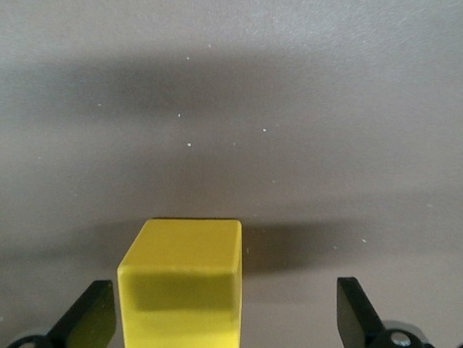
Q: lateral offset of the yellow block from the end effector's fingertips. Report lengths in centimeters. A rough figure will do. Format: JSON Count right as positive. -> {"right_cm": -2}
